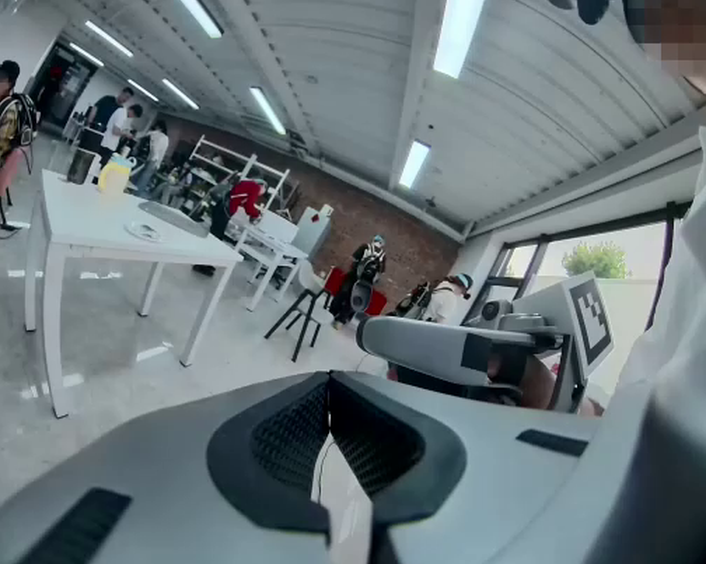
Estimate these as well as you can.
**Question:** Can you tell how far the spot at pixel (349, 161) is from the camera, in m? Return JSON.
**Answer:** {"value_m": 3.99}

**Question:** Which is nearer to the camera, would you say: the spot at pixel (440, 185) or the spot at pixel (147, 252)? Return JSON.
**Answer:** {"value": "spot at pixel (147, 252)"}

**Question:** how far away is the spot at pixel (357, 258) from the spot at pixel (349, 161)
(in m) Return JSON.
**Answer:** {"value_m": 2.28}

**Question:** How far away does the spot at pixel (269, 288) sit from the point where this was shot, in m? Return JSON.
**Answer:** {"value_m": 3.04}

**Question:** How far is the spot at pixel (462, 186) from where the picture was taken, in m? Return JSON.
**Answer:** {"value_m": 2.97}

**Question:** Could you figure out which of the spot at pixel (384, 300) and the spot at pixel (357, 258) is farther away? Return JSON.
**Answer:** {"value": "spot at pixel (384, 300)"}

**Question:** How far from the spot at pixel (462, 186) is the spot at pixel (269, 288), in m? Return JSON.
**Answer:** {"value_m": 3.40}

